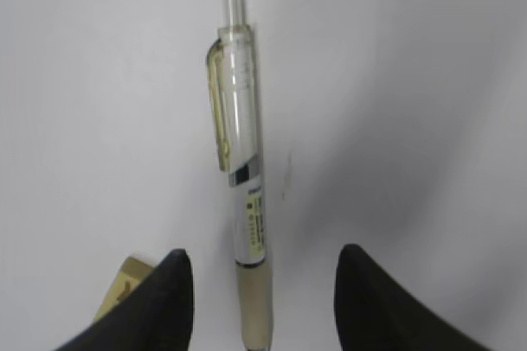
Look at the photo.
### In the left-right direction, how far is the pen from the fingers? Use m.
left 0.010

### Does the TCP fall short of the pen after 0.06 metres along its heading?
no

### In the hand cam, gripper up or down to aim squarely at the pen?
up

